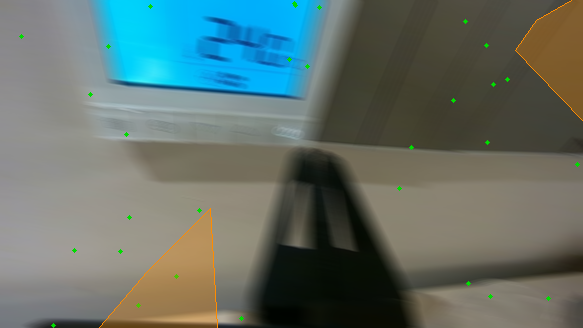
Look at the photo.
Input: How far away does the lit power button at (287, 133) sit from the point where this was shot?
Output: about 132 mm
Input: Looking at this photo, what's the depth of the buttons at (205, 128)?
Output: about 123 mm
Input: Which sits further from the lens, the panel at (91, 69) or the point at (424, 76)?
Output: the point at (424, 76)
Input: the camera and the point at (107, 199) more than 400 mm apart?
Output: no
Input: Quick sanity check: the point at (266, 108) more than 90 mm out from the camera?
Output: yes
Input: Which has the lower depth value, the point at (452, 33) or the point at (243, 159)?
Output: the point at (452, 33)
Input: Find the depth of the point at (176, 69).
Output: about 105 mm
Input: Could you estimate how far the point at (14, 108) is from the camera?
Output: about 121 mm
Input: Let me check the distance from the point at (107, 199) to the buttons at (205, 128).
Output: about 88 mm
